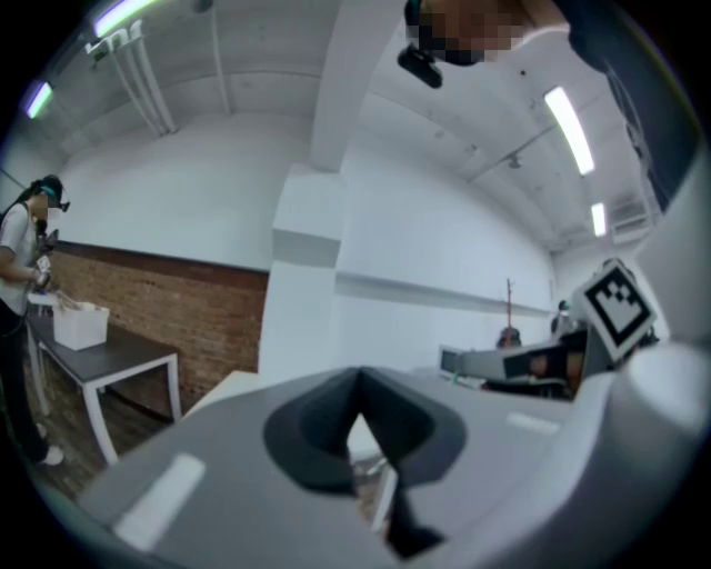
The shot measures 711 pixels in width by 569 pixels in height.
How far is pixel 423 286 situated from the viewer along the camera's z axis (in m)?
1.306

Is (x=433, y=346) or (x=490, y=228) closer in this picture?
(x=433, y=346)

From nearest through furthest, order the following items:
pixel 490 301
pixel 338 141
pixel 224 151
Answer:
1. pixel 338 141
2. pixel 224 151
3. pixel 490 301

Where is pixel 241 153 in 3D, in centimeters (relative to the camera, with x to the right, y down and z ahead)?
(-99.1, -111.7, 104.8)

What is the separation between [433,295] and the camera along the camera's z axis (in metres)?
1.509

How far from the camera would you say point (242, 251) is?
0.967 m

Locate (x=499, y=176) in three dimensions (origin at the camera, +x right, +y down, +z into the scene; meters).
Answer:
(2.021, -1.533, 1.698)

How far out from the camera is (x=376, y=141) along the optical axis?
1.497 m

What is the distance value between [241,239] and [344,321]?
3.051 feet

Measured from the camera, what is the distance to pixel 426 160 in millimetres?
1691

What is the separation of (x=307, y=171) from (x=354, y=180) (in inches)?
18.54

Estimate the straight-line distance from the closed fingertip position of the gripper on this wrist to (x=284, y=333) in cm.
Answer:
95.6

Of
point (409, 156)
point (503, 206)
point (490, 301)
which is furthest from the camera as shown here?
point (503, 206)

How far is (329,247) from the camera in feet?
3.204

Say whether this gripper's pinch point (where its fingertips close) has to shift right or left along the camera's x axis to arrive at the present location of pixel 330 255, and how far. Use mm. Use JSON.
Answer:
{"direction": "left", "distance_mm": 171}

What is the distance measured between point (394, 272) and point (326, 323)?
2.050ft

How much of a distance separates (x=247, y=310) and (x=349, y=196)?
115.7 cm

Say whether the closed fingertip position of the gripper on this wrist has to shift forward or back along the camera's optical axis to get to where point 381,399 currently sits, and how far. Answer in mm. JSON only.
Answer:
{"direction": "back", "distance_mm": 26}

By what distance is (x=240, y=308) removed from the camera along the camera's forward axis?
3.373ft

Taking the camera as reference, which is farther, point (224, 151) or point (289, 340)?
point (224, 151)

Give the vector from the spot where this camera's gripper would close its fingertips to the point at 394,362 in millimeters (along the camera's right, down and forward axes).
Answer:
(303, 599, 1173)

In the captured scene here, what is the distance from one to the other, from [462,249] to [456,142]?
1293mm

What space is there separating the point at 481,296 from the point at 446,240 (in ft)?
2.332

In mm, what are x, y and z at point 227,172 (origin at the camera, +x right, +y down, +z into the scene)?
(-1040, -891, 992)

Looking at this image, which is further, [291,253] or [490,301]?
[490,301]

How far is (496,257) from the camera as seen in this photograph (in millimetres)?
1767

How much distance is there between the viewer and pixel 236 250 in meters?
0.953
